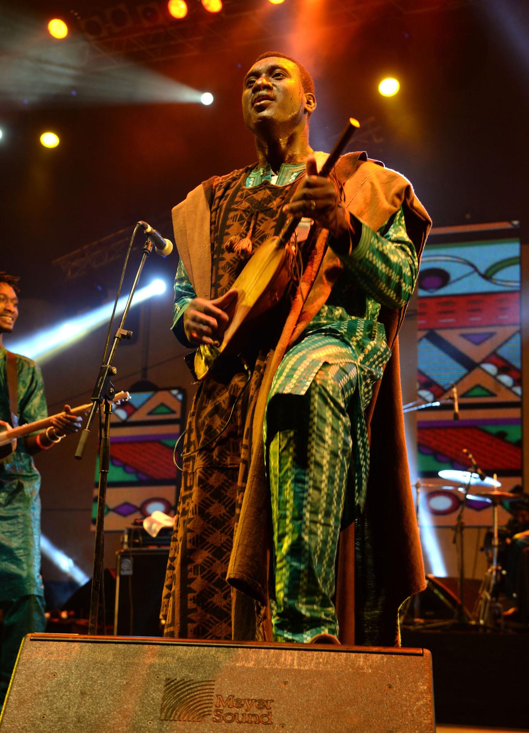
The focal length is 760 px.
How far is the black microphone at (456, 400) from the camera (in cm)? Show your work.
Opposite edges: (454, 385), (456, 420)
Real span across the line of sight ≈ 34.7 cm
Span in the image = sqrt((456 - 454)^2 + (420 - 385)^2) = 35 px
Depth = focal length * real span / span in the image = 760 * 34.7 / 35 = 753.5 cm
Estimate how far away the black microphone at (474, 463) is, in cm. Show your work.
Opposite edges: (462, 449), (483, 480)
Real span across the line of sight ≈ 37.2 cm
Span in the image = sqrt((483 - 462)^2 + (480 - 449)^2) = 37 px
Depth = focal length * real span / span in the image = 760 * 37.2 / 37 = 764.1 cm
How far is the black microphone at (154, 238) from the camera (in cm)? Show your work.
Opposite edges: (138, 225), (172, 251)
Real span across the line of sight ≈ 19.9 cm
Span in the image = sqrt((172 - 138)^2 + (251 - 225)^2) = 43 px
Depth = focal length * real span / span in the image = 760 * 19.9 / 43 = 351.7 cm
